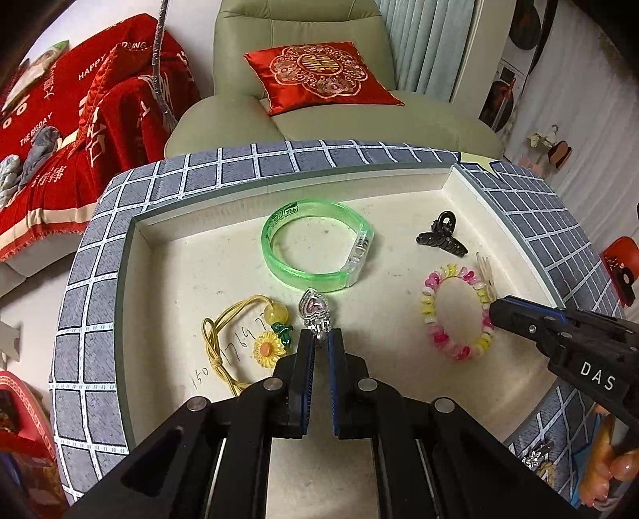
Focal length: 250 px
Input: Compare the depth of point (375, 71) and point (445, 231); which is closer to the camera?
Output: point (445, 231)
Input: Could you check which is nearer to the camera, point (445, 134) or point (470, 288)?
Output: point (470, 288)
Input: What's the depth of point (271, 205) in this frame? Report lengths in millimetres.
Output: 176
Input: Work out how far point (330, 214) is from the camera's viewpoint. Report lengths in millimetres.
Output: 184
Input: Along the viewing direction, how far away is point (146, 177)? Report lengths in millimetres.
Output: 208
